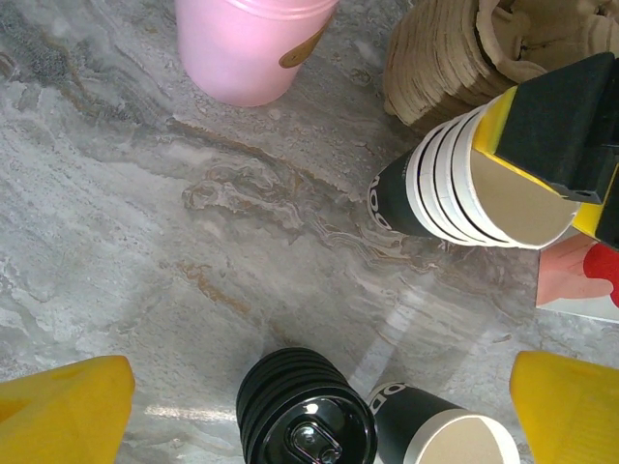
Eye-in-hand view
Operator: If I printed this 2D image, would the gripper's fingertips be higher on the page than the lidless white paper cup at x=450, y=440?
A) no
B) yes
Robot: B
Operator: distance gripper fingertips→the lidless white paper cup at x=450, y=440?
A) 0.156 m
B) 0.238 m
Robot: B
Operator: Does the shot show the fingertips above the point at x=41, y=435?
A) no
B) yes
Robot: B
